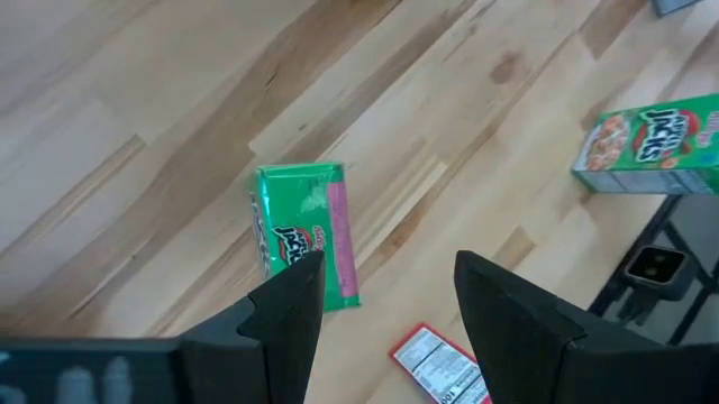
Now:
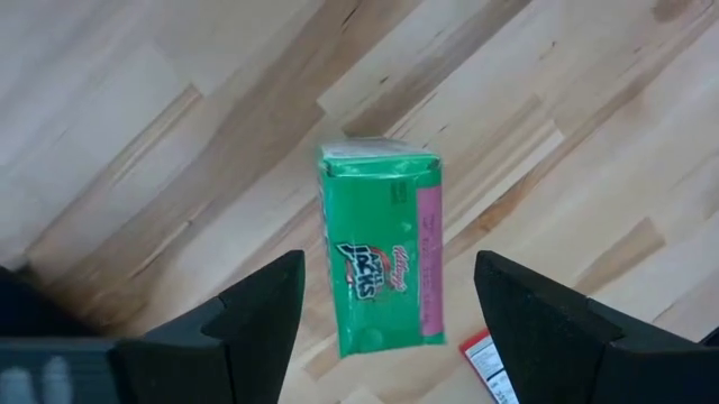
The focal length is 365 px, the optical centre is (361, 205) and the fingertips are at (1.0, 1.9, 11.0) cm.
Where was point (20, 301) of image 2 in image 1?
out of view
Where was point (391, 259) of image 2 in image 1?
[312, 236]
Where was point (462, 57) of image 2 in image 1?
[362, 109]
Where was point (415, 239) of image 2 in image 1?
[328, 220]
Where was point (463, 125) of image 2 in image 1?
[368, 160]
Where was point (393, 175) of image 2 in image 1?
[309, 175]
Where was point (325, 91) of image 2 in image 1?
[254, 137]
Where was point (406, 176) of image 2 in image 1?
[318, 175]
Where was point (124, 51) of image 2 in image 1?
[71, 107]
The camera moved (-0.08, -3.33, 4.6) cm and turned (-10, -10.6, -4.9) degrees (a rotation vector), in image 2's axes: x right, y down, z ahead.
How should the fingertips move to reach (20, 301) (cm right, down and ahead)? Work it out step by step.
Match in image 1: out of view, so can't triangulate
Depth by eye ≈ 20.7 cm
Right of the camera ≈ -19.6 cm
Down from the camera ≈ 5.5 cm
From the fingertips = (right, down, depth) - fingertips = (-19.6, 5.5, 20.7) - (1.0, 1.9, 11.0) = (-20.6, 3.6, 9.7) cm
If I closed now, would that point be between the fingertips? no
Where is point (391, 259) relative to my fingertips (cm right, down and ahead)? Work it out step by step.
Match in image 1: (312, 236)
Lens distortion: small
With the camera's turn undone = (312, 236) rotated by (10, 10.6, 4.9) degrees = (380, 171)
Disparity in y = 171 - 259 = -88 px
Pixels from centre = 171 - 205 = -34 px
Depth = (focal length × move down - pixels from centre × move ahead) / disparity = (365 × (-3.33) - (-34) × 4.6) / (-88) = (-1215.45 - (-156.4)) / (-88) = -1059.05 / (-88) = 12.0 cm
Right of the camera = (x - centre x) × depth / focal length = (391 - 361) × 12.0 / 365 = 1.0 cm
Down from the camera = (y - centre y) × depth / focal length = (259 - 205) × 12.0 / 365 = 1.8 cm
From the fingertips = (right, down, depth) - fingertips = (1.0, 1.8, 12.0) - (1.0, 1.9, 11.0) = (0.0, -0.1, 1.0) cm
If I closed now, would that point be between the fingertips? maybe
